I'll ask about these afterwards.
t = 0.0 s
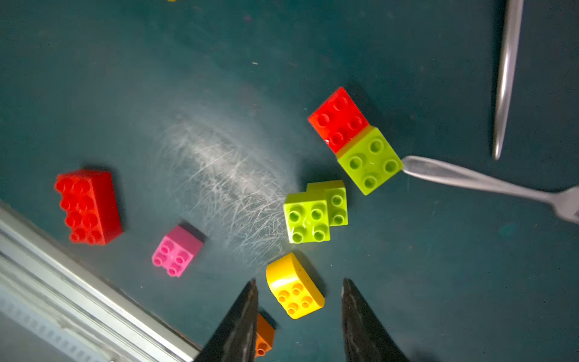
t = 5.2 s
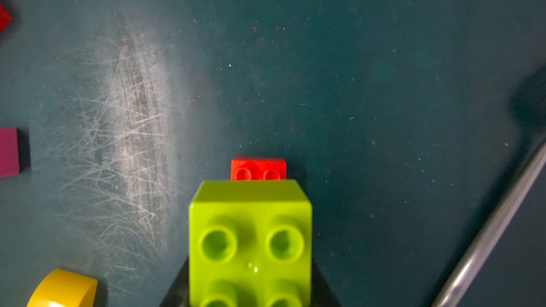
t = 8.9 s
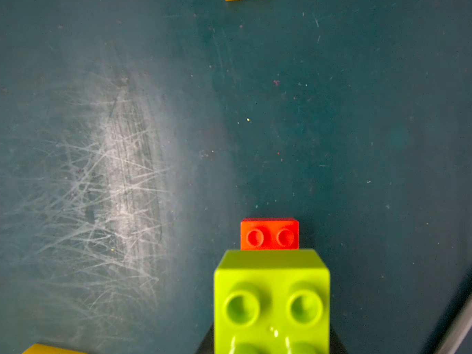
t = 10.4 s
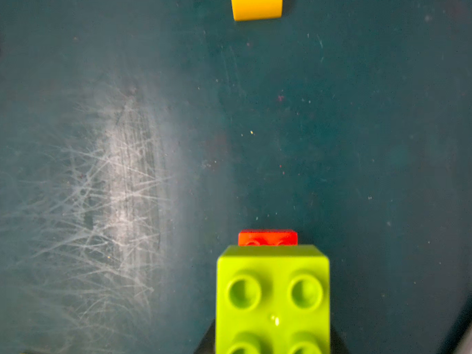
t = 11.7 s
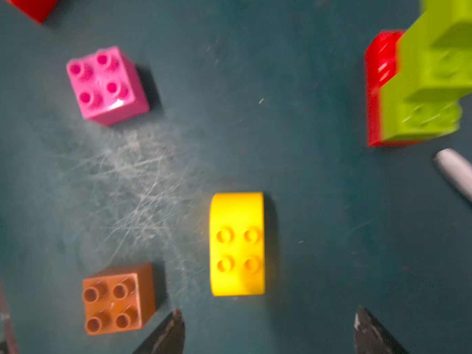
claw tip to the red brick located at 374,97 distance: 14.6 centimetres
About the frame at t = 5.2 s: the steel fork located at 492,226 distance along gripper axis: 3.9 centimetres
